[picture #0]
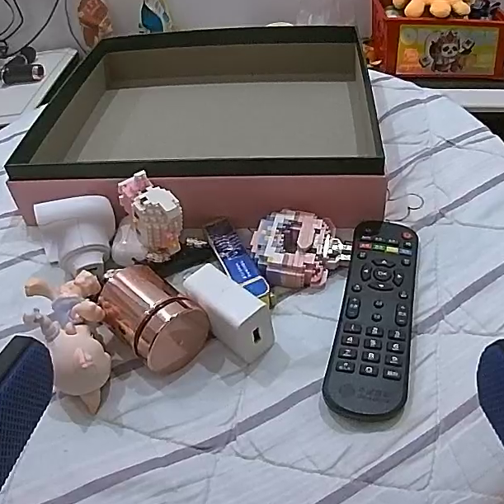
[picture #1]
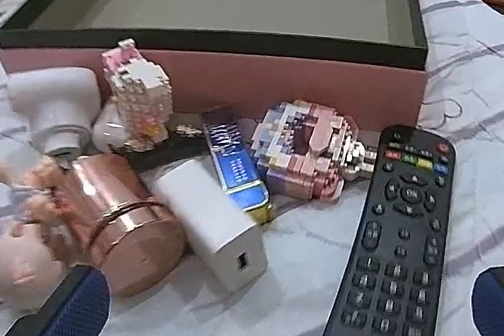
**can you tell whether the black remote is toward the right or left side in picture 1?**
right

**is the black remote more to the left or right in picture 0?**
right

